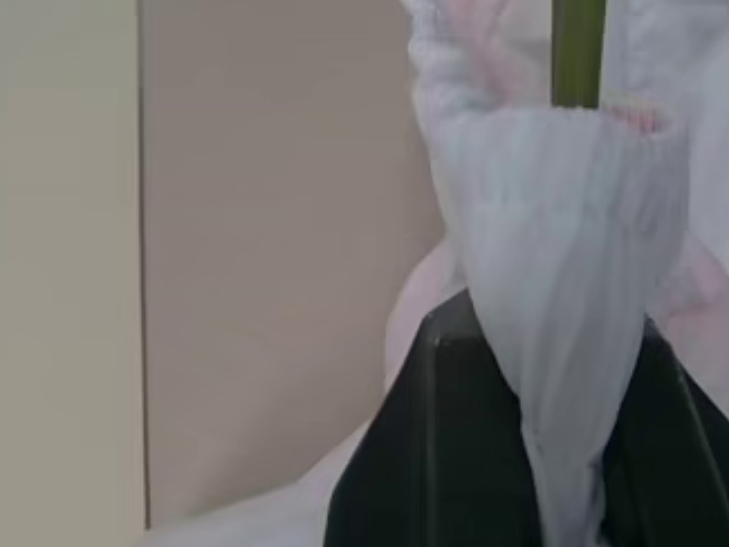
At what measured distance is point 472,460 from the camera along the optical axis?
0.061 meters

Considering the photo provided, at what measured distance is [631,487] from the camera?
60 millimetres

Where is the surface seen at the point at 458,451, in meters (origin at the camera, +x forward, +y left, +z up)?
(0.061, -0.007, -0.012)

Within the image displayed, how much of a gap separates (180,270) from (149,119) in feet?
0.221

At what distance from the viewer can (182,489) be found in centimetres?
28.8

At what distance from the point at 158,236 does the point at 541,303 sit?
10.79 inches

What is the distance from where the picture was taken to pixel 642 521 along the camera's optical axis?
5.9cm

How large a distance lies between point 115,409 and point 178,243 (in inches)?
2.40

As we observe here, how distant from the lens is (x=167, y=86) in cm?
34.7

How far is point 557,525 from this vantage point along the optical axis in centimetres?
6.3

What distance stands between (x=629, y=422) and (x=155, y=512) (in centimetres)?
25.0

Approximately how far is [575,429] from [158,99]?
1.010 feet

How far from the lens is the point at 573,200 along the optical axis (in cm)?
6.4

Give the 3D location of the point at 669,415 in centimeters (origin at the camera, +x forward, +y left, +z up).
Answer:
(6.4, -2.3, -1.1)

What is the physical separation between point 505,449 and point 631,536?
0.034 ft

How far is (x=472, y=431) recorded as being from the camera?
0.204ft

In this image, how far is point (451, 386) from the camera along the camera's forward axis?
0.066 meters

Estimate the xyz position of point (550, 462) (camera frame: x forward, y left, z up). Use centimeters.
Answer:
(6.3, -1.4, -1.4)
